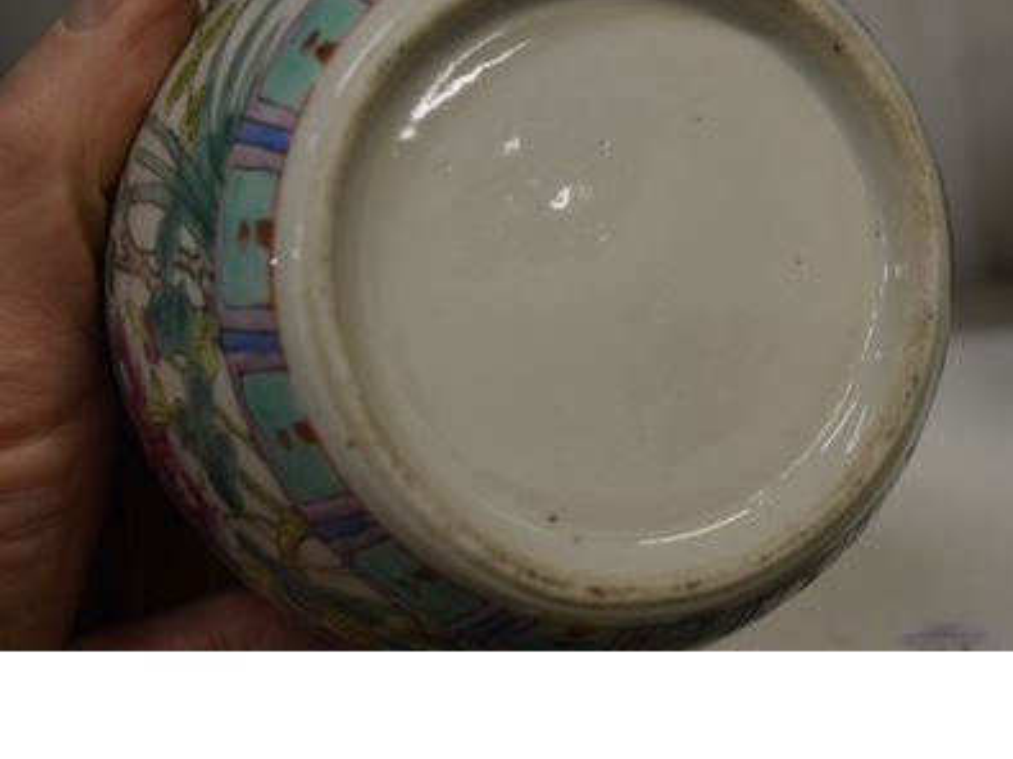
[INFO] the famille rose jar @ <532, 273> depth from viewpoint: 27.0 cm.
